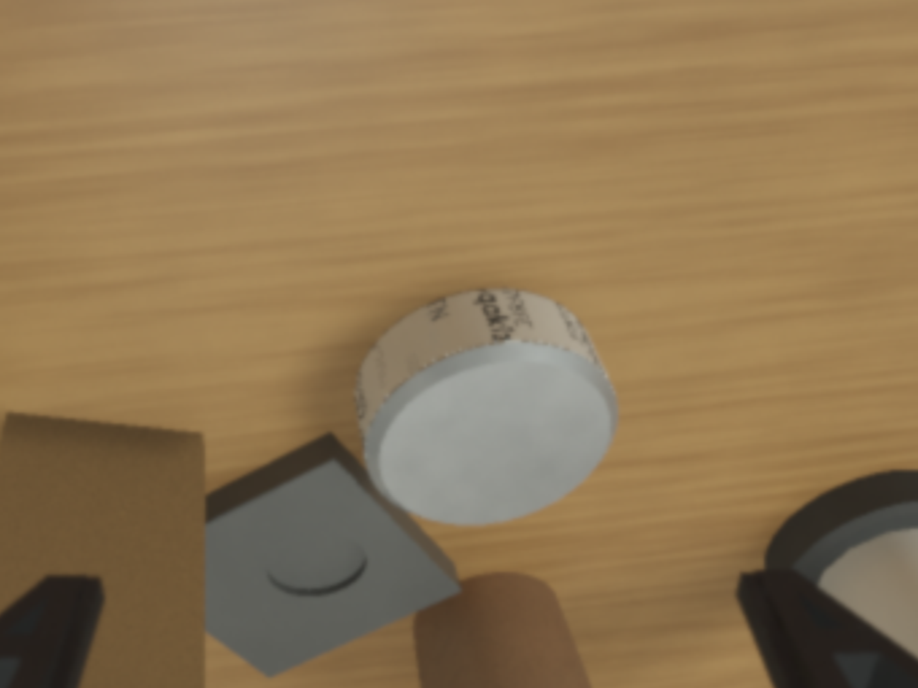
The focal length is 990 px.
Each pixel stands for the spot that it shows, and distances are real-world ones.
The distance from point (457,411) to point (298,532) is 10 cm.
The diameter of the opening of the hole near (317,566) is 4 cm.
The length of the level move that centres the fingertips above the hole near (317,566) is 22 cm.
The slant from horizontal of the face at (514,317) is 90 deg.
